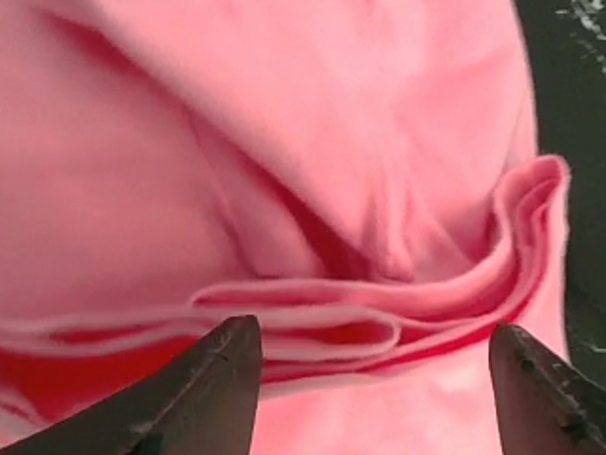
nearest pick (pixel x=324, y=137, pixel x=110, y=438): pixel x=110, y=438
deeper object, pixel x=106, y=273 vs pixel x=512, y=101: pixel x=512, y=101
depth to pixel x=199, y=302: 0.19 m
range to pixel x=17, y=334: 0.17 m
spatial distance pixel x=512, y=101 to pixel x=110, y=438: 0.20 m
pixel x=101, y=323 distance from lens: 0.18 m
